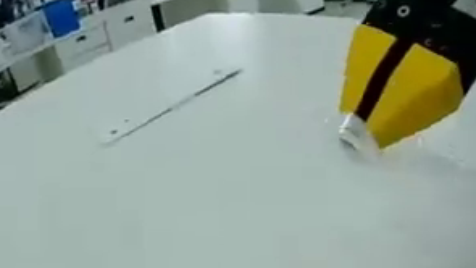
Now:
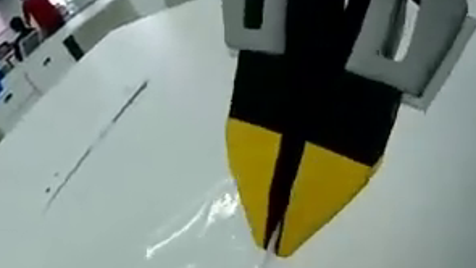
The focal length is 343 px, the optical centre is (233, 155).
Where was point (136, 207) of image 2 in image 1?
[205, 175]
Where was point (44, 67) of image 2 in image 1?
[124, 23]
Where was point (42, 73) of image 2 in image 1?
[120, 29]
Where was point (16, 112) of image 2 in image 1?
[81, 56]
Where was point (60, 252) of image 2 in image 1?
[111, 190]
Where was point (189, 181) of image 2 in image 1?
[265, 169]
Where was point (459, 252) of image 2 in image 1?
out of view
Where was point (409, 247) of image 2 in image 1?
out of view
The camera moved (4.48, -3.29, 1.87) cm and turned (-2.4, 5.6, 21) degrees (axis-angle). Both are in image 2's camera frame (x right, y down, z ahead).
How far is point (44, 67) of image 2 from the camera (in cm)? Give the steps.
Match in image 1: (124, 23)
Lens distortion: too large to triangulate
Depth ≈ 219.4 cm
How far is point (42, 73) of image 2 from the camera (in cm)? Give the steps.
Match in image 1: (120, 29)
Lens distortion: too large to triangulate
Depth ≈ 218.4 cm
